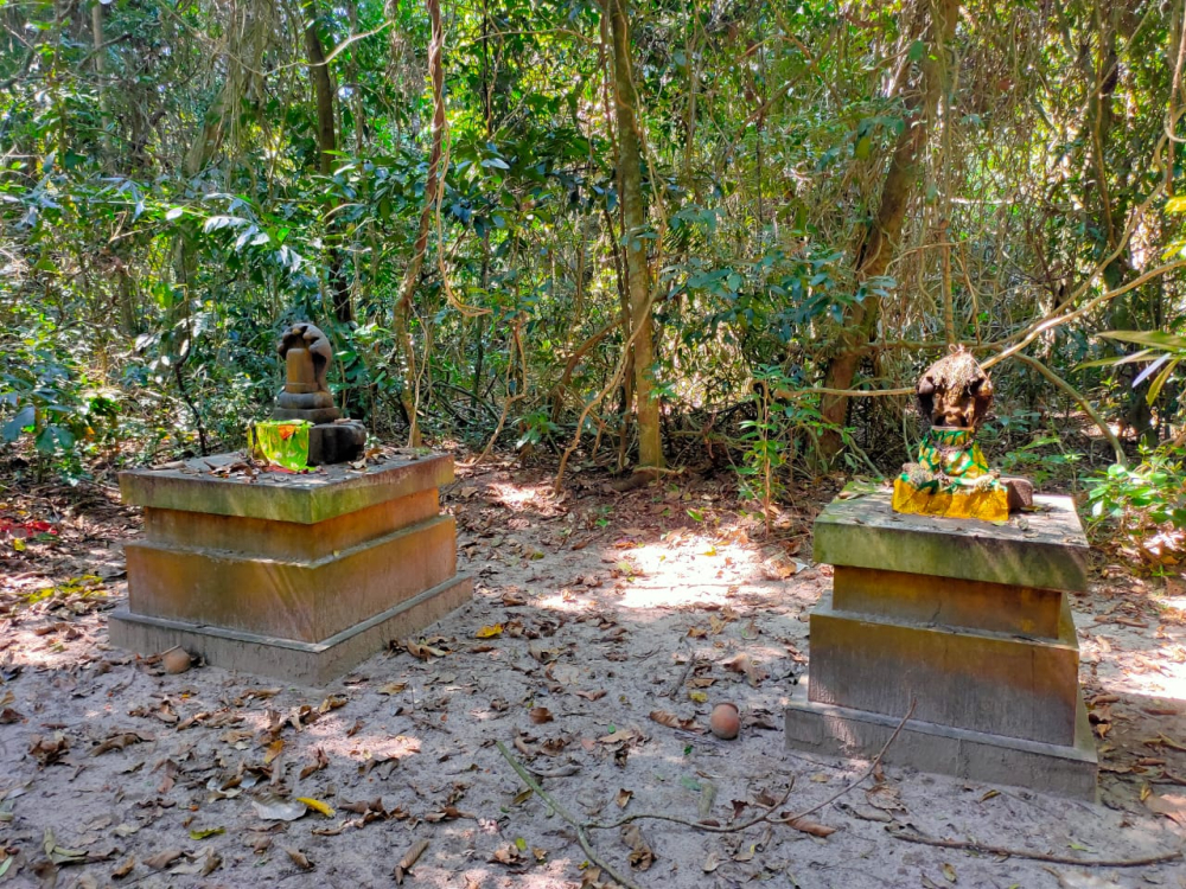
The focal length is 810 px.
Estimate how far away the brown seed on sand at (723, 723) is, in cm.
309.0
